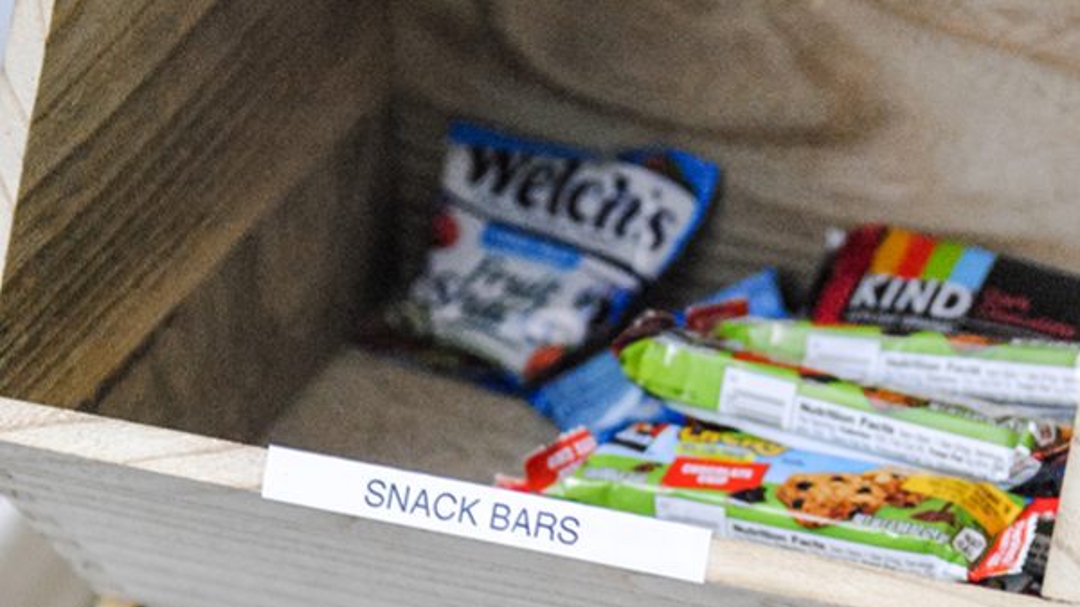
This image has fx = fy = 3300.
**Whats the length of the white label holder
Reply in plain English.**
Physically, the white label holder is about 4.4 inches in length.

